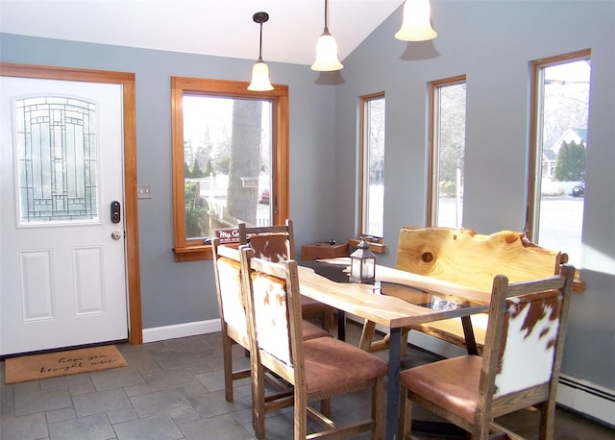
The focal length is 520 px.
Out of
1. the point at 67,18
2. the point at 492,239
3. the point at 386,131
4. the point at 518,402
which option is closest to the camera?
the point at 518,402

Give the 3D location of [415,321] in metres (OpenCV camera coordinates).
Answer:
(0.42, 0.40, 2.03)

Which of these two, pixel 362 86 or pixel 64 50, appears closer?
pixel 64 50

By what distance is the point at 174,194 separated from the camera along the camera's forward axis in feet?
13.5

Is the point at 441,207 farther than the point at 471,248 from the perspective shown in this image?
Yes

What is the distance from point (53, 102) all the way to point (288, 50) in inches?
73.3

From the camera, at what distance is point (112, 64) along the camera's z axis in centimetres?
385

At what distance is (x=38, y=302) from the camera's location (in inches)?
148

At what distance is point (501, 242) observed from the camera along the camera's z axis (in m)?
2.89

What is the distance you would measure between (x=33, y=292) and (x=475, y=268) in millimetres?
3044

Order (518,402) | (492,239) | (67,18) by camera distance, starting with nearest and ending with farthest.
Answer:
(518,402) < (492,239) < (67,18)

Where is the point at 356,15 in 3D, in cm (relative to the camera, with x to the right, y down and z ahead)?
(38, -156, 398)

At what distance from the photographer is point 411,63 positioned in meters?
3.85

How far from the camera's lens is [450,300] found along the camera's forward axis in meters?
2.36

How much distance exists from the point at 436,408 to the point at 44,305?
9.76ft

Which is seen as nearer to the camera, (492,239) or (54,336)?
(492,239)

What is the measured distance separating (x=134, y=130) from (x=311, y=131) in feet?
5.08

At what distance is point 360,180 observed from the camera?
457cm

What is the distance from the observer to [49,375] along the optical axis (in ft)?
11.2

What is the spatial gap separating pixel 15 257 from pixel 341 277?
241cm

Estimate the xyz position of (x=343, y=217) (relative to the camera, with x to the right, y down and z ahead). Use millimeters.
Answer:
(328, -22, 4742)

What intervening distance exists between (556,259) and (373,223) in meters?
2.03

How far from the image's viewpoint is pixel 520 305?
1.83 m
